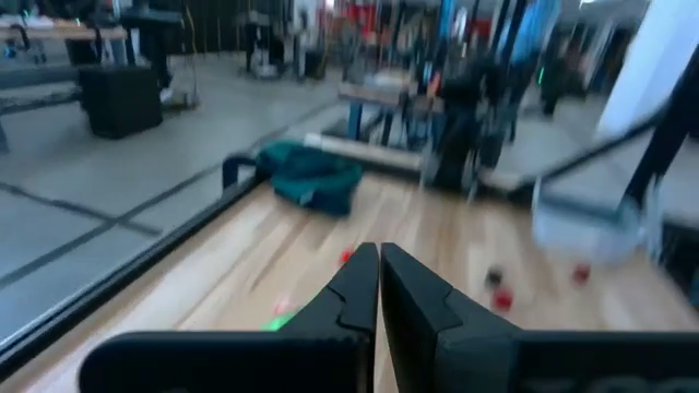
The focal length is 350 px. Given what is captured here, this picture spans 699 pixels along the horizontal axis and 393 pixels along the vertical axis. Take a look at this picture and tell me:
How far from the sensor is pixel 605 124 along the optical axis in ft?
12.607

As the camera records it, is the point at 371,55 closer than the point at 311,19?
Yes

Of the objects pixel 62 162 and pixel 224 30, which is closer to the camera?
pixel 62 162

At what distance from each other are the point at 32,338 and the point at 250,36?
5683mm

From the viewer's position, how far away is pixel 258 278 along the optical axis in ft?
1.532

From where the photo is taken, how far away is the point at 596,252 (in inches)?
23.45

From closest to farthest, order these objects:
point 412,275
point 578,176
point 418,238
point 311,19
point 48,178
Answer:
point 412,275 → point 418,238 → point 578,176 → point 48,178 → point 311,19

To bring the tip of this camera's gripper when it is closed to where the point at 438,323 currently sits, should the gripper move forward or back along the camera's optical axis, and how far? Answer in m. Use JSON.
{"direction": "back", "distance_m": 0.048}

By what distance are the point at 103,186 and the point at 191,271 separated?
7.932ft

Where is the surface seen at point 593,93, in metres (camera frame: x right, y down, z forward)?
(2.916, -1.287, 4.231)

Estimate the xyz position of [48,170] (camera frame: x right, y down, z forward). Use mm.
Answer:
(-2159, -206, 2485)

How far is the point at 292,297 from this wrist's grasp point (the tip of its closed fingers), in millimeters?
360

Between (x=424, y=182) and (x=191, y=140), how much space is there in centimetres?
309.3

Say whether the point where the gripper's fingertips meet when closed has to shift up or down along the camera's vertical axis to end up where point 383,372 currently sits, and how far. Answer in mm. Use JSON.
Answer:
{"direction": "down", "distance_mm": 158}

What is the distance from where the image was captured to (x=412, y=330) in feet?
0.239

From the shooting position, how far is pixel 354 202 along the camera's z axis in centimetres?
68.7

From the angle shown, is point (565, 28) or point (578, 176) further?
point (565, 28)

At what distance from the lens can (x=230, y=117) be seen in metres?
4.066

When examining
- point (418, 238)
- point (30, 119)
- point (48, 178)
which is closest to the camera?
point (418, 238)

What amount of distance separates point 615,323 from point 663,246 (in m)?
0.317

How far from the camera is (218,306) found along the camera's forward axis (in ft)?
1.368

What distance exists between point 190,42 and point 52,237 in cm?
372.9

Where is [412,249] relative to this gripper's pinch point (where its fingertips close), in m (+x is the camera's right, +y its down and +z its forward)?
(0.086, 0.060, 0.457)

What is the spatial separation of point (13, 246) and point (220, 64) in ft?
14.812

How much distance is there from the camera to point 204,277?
0.458 m

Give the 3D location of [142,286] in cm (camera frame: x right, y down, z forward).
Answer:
(-25.7, 10.7, 43.0)

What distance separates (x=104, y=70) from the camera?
2960 mm
